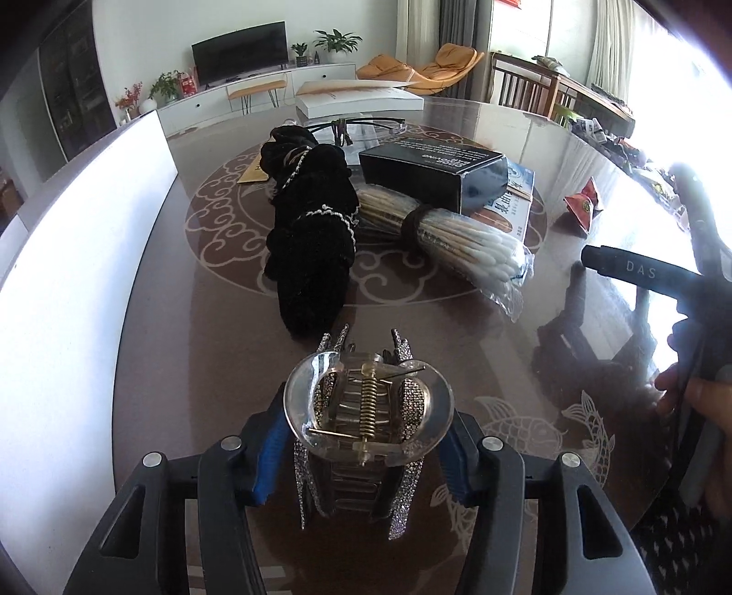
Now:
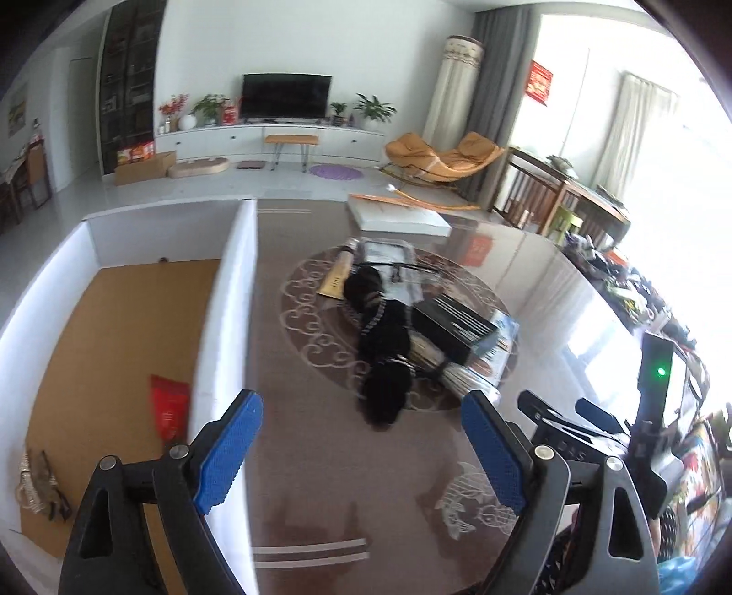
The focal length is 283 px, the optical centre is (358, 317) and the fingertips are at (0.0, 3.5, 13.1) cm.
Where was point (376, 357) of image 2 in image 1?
[289, 223]
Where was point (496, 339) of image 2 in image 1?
[504, 183]
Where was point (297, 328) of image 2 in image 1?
[200, 227]
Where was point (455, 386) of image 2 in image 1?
[443, 246]
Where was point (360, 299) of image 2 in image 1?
[279, 161]
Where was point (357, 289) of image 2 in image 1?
[275, 152]
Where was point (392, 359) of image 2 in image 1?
[310, 213]
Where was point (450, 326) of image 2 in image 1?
[420, 158]
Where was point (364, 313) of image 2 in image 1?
[281, 174]
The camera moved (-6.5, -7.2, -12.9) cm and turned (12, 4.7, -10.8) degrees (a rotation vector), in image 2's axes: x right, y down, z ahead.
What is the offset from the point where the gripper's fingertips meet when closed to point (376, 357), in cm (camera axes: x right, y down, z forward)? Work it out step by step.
In image 1: (289, 223)
Lens distortion: small
Without the rotation = (289, 223) rotated by (-12, -4.7, 10.8) degrees = (281, 271)
Disparity in x = 281 - 376 = -95 px
Pixels from centre = 281 - 358 = -77 px
Depth = (focal length · move right - pixels from centre · move ahead) / disparity = (283 · (-6.5) - (-77) · (-12.9)) / (-95) = (-1839.5 - 993.3) / (-95) = -2832.8 / (-95) = 29.8 cm
Right of the camera = (x - centre x) · depth / focal length = (376 - 358) · 29.8 / 283 = 1.9 cm
Down from the camera = (y - centre y) · depth / focal length = (357 - 317) · 29.8 / 283 = 4.2 cm
From the fingertips = (right, down, depth) - fingertips = (1.9, 4.2, 29.8) - (0.0, 3.5, 13.1) = (1.9, 0.7, 16.7) cm
Is that point where the fingertips would close? no
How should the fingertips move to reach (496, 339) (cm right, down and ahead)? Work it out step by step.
In image 1: (504, 183)
Lens distortion: too large to triangulate
Estimated depth ≈ 32.0 cm
Right of the camera ≈ 17.1 cm
Down from the camera ≈ 2.8 cm
From the fingertips = (right, down, depth) - fingertips = (17.1, 2.8, 32.0) - (0.0, 3.5, 13.1) = (17.1, -0.7, 18.9) cm
Is that point where the fingertips would close? no
